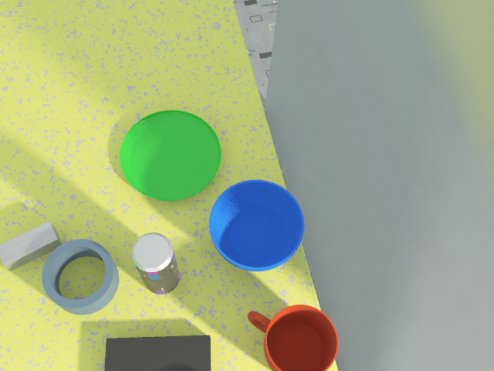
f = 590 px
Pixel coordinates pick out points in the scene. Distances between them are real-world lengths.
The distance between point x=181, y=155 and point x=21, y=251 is 28.0 cm.
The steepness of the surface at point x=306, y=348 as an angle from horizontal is 0 degrees.
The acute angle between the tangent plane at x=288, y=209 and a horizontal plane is 67 degrees.
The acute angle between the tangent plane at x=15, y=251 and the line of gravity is 90 degrees.
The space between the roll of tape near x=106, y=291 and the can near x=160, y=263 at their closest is 3.6 cm.
